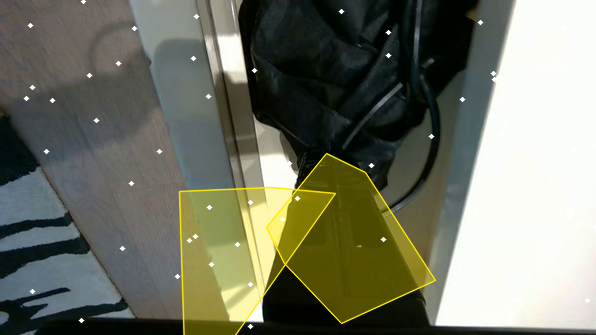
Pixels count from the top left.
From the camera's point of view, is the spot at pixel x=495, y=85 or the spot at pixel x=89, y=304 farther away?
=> the spot at pixel x=89, y=304
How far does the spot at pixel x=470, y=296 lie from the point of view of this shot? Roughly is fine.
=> approximately 19 cm
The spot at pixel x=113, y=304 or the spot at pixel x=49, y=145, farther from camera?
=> the spot at pixel x=113, y=304
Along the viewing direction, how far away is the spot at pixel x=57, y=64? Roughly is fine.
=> approximately 44 cm
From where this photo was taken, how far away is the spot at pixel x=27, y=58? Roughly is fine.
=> approximately 43 cm
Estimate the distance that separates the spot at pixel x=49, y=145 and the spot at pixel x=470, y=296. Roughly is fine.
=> approximately 61 cm
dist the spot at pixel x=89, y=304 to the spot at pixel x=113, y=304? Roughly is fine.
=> approximately 5 cm
